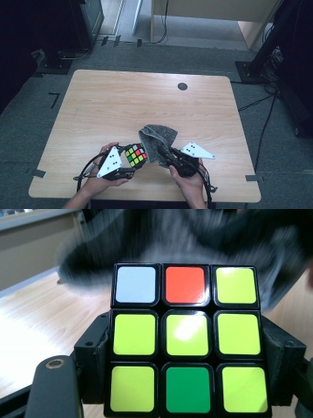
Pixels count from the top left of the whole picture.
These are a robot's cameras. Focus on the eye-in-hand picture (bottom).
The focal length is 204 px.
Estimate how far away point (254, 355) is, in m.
0.072
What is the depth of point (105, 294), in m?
0.377
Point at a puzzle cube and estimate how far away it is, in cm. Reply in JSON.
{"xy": [187, 340], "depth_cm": 7.6}
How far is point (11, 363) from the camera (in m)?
0.256
